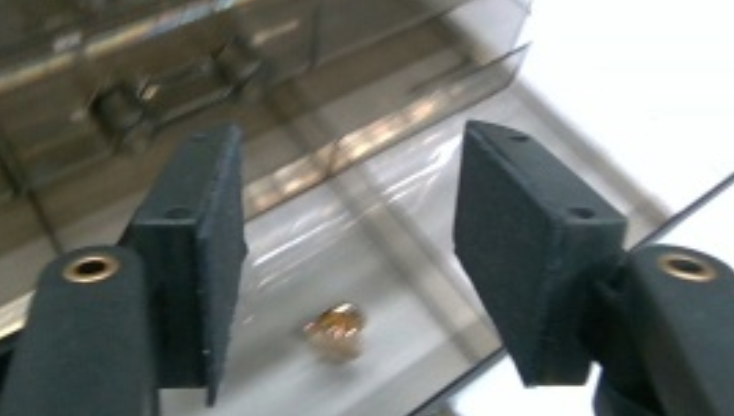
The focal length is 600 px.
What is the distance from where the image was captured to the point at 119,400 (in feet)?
0.171

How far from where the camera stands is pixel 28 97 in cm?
9.7

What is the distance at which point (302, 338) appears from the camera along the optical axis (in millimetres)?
146

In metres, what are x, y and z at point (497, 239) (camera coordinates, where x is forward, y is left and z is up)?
(0.101, -0.021, -0.005)

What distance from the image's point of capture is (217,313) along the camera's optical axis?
3.29 inches

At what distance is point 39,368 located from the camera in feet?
0.179

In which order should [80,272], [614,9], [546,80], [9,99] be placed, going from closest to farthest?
[80,272], [9,99], [546,80], [614,9]

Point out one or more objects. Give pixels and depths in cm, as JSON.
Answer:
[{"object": "open drawer", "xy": [373, 321], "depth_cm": 15.2}]

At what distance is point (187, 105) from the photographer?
118mm

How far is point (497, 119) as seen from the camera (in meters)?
0.199

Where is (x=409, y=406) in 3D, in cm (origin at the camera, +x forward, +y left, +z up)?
(14.0, -1.0, -4.6)

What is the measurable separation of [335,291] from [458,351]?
0.111 ft

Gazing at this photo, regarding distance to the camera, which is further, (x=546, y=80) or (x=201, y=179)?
(x=546, y=80)

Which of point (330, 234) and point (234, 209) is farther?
point (330, 234)

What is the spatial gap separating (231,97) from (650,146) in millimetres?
145

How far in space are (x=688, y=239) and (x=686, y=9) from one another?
118mm

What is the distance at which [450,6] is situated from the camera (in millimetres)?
167

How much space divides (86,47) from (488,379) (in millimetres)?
117
